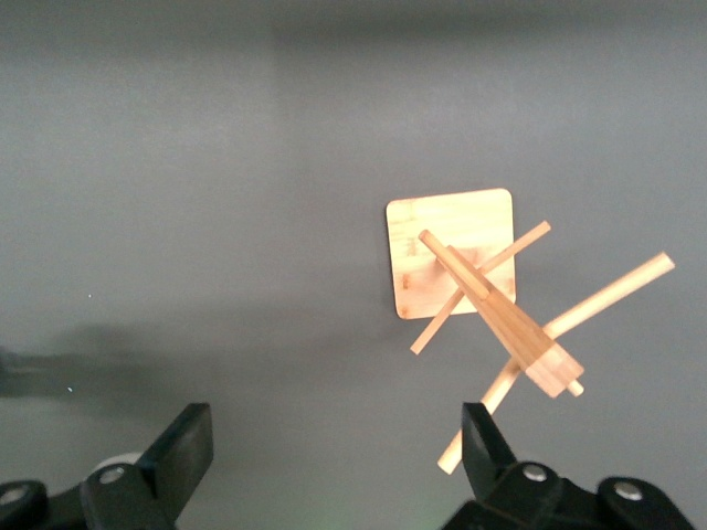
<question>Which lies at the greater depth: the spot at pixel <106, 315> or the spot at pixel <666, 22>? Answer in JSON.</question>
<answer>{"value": "spot at pixel <106, 315>"}</answer>
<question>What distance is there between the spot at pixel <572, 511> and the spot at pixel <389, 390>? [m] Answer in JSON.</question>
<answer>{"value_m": 0.53}</answer>
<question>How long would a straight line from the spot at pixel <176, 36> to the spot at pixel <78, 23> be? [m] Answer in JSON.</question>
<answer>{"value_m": 0.12}</answer>
